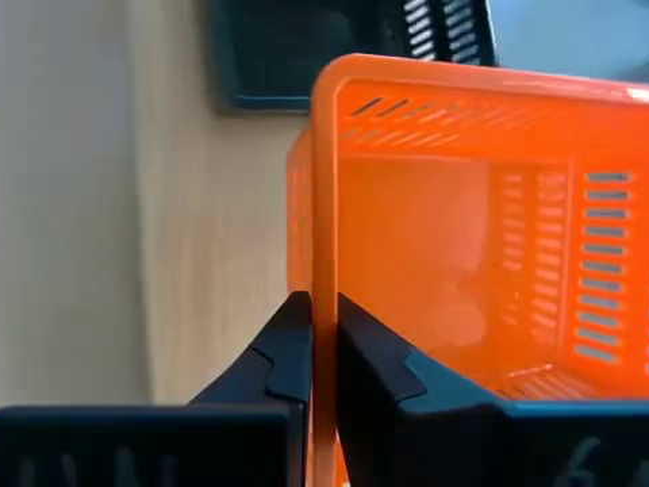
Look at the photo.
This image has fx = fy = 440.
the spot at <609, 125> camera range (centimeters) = 14.0
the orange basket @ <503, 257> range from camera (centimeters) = 19.3
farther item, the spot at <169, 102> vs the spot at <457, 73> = spot at <169, 102>
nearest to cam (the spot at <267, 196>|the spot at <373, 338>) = spot at <373, 338>
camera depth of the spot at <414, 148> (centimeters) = 16.3
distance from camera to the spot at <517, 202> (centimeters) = 19.3
